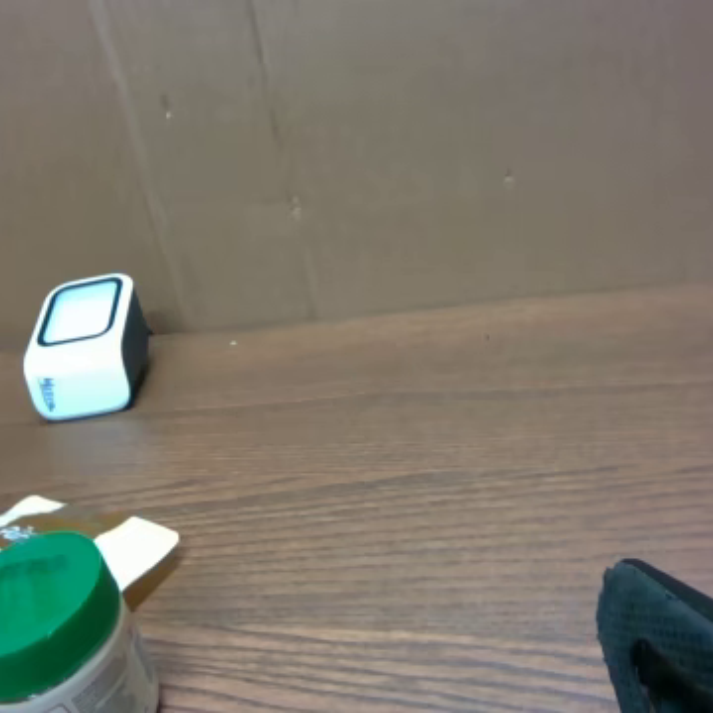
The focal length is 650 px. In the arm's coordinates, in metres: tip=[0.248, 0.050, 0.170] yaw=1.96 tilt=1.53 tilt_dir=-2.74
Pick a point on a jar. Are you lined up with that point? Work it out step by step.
Jar: at (52, 646)
Spot straight below the gripper: below the picture
Gap right in the picture ~ -0.113 m
Gap up in the picture ~ 0.091 m
Picture right, in the arm's axes = (cos(yaw), sin(yaw)) = (cos(1.96), sin(1.96)) = (-0.379, 0.925)
Picture up, in the arm's axes = (-sin(yaw), cos(yaw)) = (-0.925, -0.379)
Move = gap right * picture right + gap up * picture up = -0.113 * (-0.379, 0.925) + 0.091 * (-0.925, -0.379) = (-0.041, -0.139) m
Target = tip + move = (0.248, 0.050) + (-0.041, -0.139) = (0.207, -0.089) m
Length of the move = sqrt((-0.041)**2 + (-0.139)**2) = 0.145 m
Lined up (within 0.02 m)? 0.145 >= 0.02, so no
